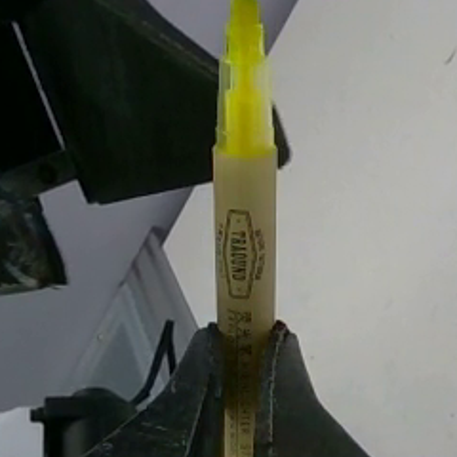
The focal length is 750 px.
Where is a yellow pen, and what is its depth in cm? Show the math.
Pixel: (246, 153)
Endpoints: (216, 255), (275, 255)
Size in pixels = 275 - 216 = 59 px
Physical size ~ 1.0 cm
Depth = focal length * physical size / size in pixels = 750 * 1.0 / 59 = 12.7 cm
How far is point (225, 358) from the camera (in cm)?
13.0
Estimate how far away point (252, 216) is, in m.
0.120
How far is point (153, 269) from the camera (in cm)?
75.9
